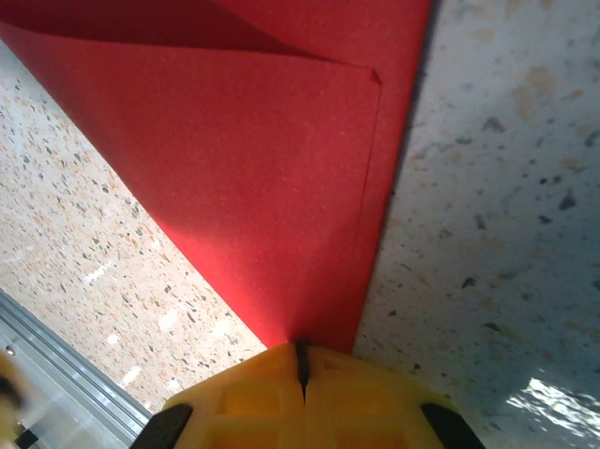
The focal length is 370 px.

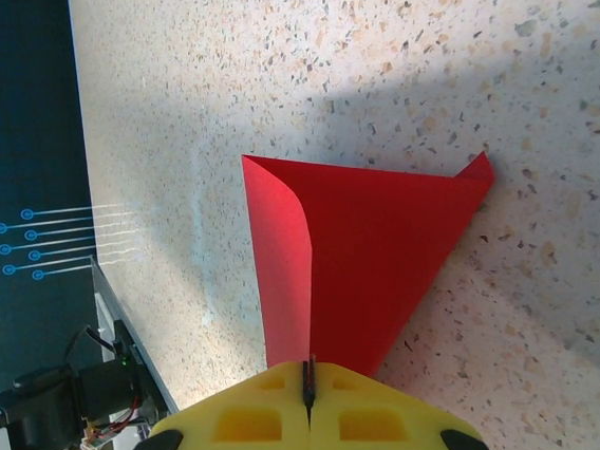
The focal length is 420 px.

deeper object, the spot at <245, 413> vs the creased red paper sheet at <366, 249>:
The creased red paper sheet at <366, 249>
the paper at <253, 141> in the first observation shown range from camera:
6.8 cm
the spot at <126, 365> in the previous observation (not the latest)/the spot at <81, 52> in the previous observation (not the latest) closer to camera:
The spot at <81, 52> in the previous observation (not the latest)
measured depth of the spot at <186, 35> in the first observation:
6.5 cm
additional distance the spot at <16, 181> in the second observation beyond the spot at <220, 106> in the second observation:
43.1 cm
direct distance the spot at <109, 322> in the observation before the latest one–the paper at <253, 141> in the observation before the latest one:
13.6 cm
